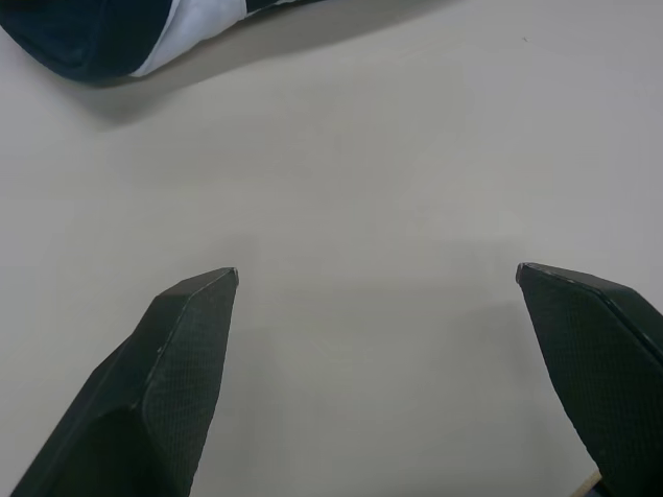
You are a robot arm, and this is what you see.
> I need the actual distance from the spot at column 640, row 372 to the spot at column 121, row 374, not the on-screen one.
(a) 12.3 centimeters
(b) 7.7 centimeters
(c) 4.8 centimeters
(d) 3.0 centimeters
b
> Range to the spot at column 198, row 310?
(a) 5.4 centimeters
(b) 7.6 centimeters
b
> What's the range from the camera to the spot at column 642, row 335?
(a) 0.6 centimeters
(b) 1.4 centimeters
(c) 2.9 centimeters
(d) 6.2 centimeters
d
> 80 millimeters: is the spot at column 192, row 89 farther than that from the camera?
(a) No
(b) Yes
b
